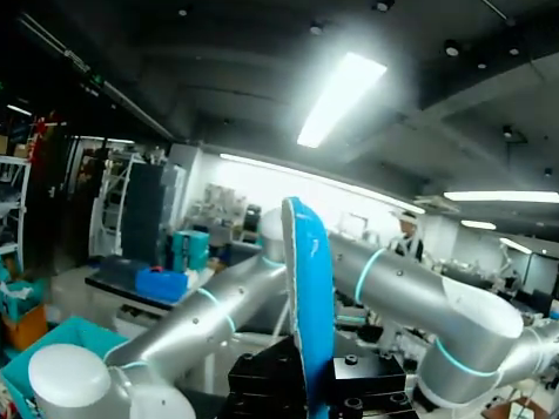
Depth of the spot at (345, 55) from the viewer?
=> 151.7 cm
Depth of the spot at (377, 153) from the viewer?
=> 430.4 cm
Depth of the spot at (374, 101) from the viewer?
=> 261.9 cm
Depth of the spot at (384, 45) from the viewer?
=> 180.4 cm
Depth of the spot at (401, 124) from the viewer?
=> 258.2 cm
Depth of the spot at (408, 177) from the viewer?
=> 491.4 cm
